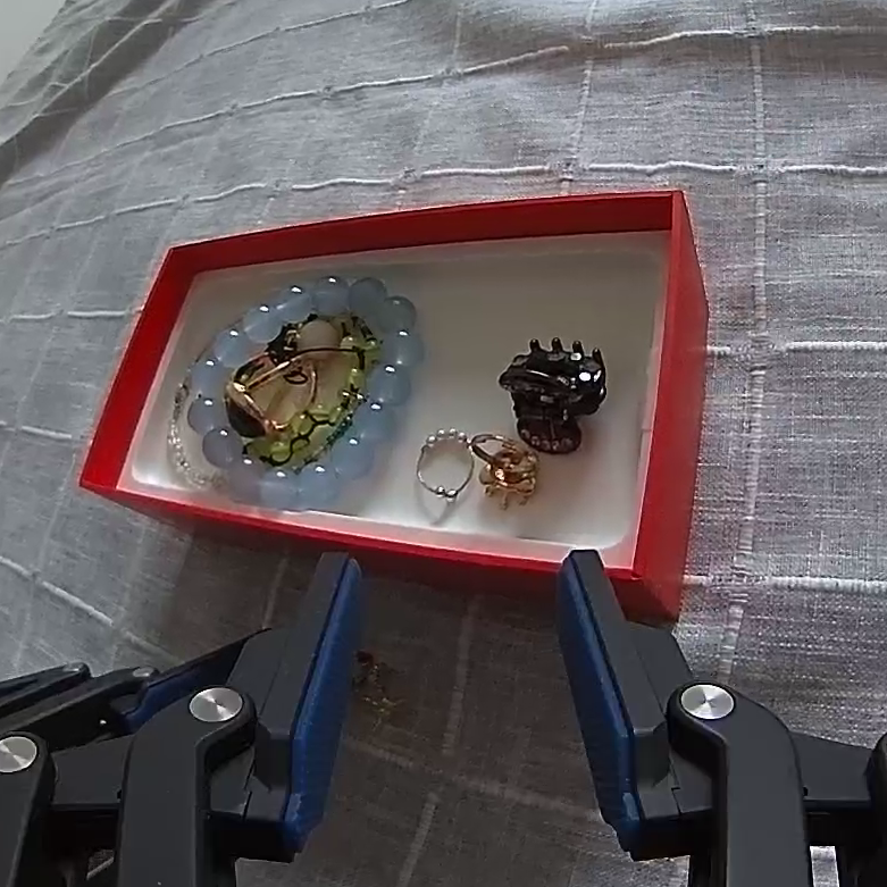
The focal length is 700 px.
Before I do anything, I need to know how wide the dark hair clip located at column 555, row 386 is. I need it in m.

Best guess: 0.023 m.

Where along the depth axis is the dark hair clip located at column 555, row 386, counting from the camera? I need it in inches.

It's roughly 6.1 in from the lens.

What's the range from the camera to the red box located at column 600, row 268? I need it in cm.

17.3 cm from the camera.

